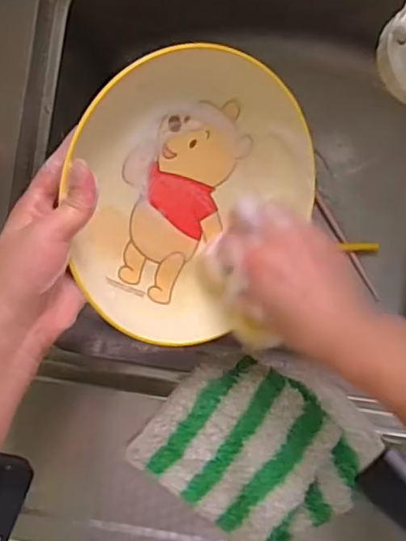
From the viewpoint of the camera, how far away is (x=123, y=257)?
422 mm

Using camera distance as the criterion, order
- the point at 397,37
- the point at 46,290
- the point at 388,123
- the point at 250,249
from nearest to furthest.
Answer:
the point at 397,37, the point at 46,290, the point at 250,249, the point at 388,123

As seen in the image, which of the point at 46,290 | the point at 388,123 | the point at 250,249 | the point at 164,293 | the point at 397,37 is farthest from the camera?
the point at 388,123

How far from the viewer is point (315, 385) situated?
0.518 m

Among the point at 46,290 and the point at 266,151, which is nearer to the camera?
the point at 46,290

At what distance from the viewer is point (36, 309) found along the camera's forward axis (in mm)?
340

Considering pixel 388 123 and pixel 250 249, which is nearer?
pixel 250 249

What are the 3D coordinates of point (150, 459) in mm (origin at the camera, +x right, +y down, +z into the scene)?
(-41, 146, 472)

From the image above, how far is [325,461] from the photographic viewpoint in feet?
1.522

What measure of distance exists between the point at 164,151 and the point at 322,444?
0.245 metres

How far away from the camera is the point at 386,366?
35.6 cm

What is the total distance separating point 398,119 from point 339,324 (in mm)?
345

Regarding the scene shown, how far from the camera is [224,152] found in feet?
1.477

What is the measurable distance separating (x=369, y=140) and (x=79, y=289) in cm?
40.7

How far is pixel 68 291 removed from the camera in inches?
14.34

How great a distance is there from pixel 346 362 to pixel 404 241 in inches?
12.45

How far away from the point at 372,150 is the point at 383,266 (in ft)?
0.410

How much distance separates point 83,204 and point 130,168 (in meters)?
0.071

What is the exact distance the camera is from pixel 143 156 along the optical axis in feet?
1.345

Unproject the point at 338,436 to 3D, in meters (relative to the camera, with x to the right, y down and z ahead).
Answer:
(0.101, 0.124, 0.465)

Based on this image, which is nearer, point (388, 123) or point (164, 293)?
point (164, 293)

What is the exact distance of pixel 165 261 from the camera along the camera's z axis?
1.459ft

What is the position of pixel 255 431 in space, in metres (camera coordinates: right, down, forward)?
(0.039, 0.121, 0.464)
